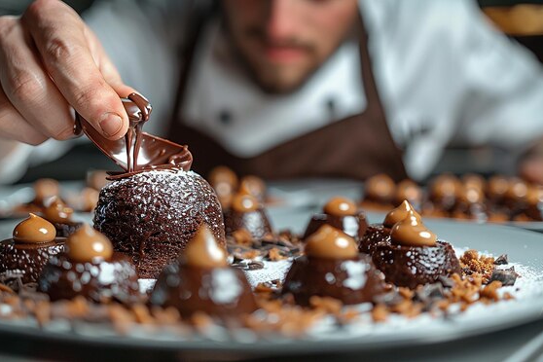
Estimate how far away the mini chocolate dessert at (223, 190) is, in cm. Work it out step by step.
Endpoints: (211, 170), (228, 205)
Actual span ≈ 3.1 cm
Span in the image = sqrt((228 - 211)^2 + (205 - 170)^2) = 39 px
Focal length ≈ 850 px
Depth = focal length * actual span / span in the image = 850 * 3.1 / 39 = 67.6 cm
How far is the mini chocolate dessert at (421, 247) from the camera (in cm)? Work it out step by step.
Endpoints: (403, 219), (459, 274)
Actual span ≈ 3.5 cm
Span in the image = sqrt((459 - 403)^2 + (274 - 219)^2) = 78 px
Depth = focal length * actual span / span in the image = 850 * 3.5 / 78 = 38.1 cm
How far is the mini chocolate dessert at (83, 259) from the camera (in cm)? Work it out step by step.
Endpoints: (38, 283), (139, 283)
Actual span ≈ 4.0 cm
Span in the image = 139 - 38 = 101 px
Depth = focal length * actual span / span in the image = 850 * 4.0 / 101 = 33.7 cm
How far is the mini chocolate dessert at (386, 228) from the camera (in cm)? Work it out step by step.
Endpoints: (359, 246), (415, 209)
Actual span ≈ 3.4 cm
Span in the image = sqrt((415 - 359)^2 + (246 - 209)^2) = 67 px
Depth = focal length * actual span / span in the image = 850 * 3.4 / 67 = 43.1 cm
